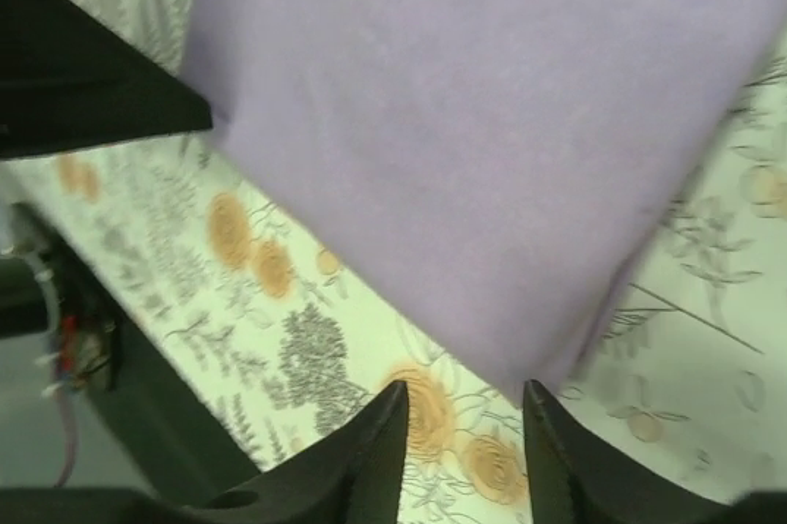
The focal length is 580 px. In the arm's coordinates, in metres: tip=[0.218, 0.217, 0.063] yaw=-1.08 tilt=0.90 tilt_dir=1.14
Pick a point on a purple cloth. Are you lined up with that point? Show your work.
Purple cloth: pixel (484, 128)
Going straight down, the gripper lands at: (553, 355)
Offset right in the image: about -0.027 m
Offset up in the image: about 0.072 m
Image right, in the arm's axes = (cos(yaw), sin(yaw)) = (cos(-1.08), sin(-1.08)) = (0.471, -0.882)
Image up, in the arm's axes = (-sin(yaw), cos(yaw)) = (0.882, 0.471)
Move = offset right * image right + offset up * image up = -0.027 * (0.471, -0.882) + 0.072 * (0.882, 0.471) = (0.051, 0.058) m
Goal = tip + move = (0.218, 0.217) + (0.051, 0.058) = (0.269, 0.275) m
Distance to move = sqrt(0.051^2 + 0.058^2) = 0.077 m
Lined up (within 0.02 m)? 0.077 >= 0.02, so no
